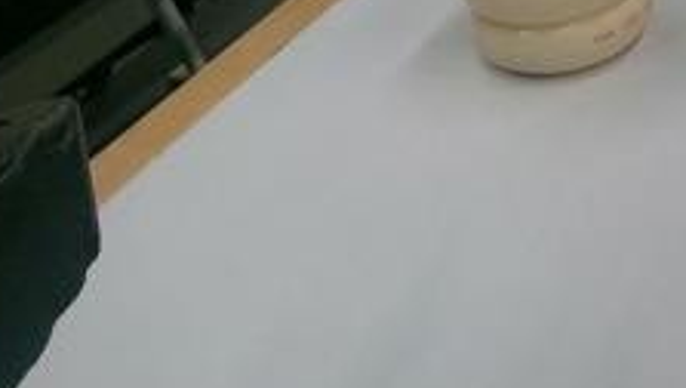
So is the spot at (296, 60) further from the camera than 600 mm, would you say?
no
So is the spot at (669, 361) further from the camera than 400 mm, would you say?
no
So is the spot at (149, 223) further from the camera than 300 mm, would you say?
yes
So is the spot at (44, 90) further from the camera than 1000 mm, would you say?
yes
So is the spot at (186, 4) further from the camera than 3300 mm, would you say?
no
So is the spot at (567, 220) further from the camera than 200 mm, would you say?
yes
